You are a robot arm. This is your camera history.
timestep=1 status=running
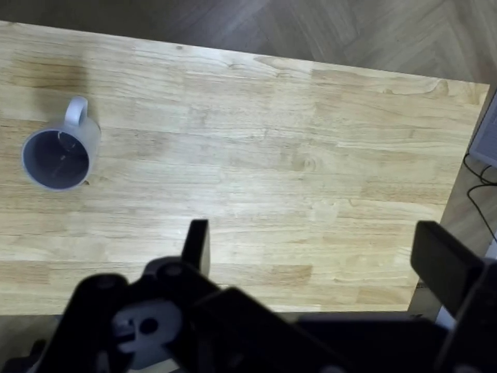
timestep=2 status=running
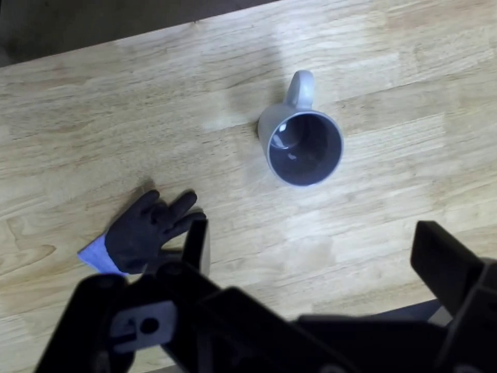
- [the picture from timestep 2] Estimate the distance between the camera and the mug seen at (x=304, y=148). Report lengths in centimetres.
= 51
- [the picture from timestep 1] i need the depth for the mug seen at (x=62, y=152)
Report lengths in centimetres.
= 59
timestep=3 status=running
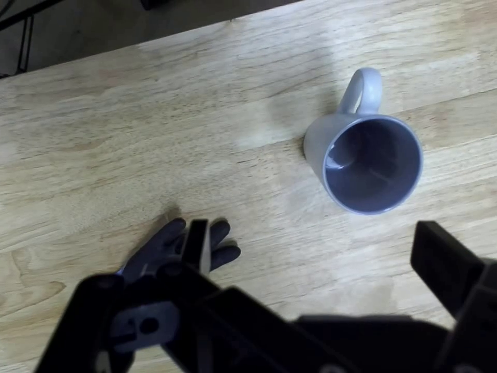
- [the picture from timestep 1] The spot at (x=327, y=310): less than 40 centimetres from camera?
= no
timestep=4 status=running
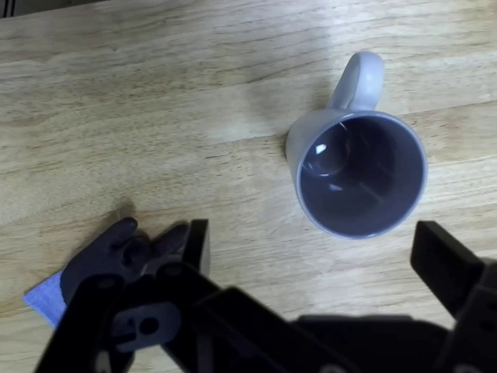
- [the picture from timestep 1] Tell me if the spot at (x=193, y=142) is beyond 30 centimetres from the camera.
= yes
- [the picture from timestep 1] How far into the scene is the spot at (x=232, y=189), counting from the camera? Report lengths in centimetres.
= 69
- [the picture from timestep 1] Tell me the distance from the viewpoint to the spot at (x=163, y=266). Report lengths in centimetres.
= 12
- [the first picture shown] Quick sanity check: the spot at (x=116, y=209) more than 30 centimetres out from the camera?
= yes
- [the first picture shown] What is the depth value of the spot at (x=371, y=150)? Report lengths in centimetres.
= 71
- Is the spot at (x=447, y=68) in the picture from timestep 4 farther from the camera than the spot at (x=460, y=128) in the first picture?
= no
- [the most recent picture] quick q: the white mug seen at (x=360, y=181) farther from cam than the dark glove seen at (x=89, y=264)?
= no
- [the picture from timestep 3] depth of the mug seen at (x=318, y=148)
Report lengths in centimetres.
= 34
